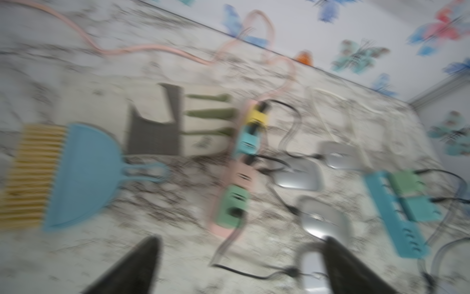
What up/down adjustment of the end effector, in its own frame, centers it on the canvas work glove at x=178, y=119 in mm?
Estimate: 6 mm up.
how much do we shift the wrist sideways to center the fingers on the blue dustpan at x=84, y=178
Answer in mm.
Just about 187 mm to the left.
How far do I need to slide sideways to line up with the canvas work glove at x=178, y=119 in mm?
Best guess: 98 mm to the left.
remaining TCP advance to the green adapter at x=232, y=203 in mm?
Around 76 mm to go.
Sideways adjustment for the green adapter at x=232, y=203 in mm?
Approximately 5 mm to the left.
